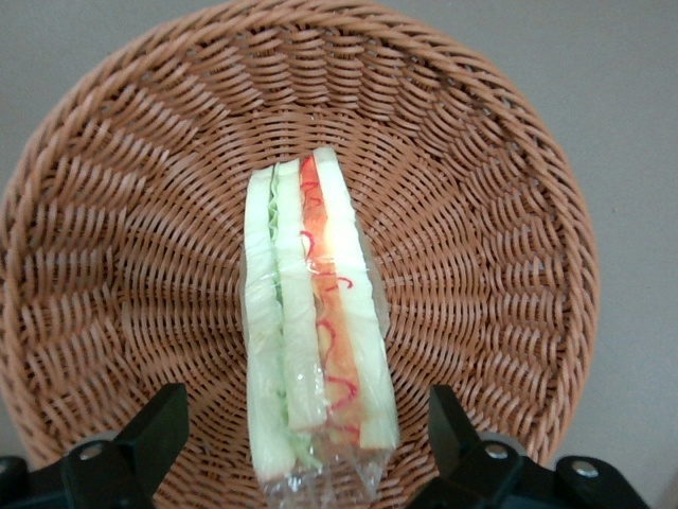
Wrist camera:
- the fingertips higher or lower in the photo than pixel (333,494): higher
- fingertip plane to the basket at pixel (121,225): 3.0in
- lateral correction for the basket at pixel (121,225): left
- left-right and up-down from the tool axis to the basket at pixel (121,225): 4.4in left, then 2.4in up
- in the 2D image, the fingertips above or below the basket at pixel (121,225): below
